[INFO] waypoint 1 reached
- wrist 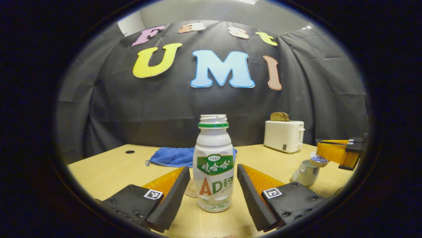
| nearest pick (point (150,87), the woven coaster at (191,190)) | the woven coaster at (191,190) |
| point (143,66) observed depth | 20.6 inches |
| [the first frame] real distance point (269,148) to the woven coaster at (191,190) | 19.3 inches |
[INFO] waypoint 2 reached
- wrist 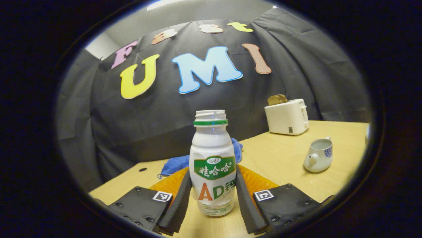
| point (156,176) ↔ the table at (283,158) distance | 19.7 inches |
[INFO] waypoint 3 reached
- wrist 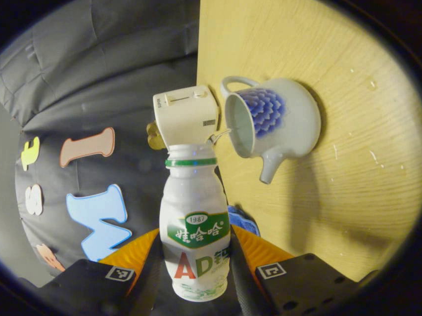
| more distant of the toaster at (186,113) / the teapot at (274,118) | the toaster |
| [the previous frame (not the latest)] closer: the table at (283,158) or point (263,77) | the table at (283,158) |
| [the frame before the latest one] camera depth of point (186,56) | 21.7 inches |
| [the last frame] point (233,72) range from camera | 9.2 inches |
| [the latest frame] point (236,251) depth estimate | 3.8 inches |
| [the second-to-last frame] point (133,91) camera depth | 21.3 inches |
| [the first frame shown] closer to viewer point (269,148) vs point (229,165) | point (229,165) |
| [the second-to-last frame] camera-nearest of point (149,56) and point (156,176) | point (156,176) |
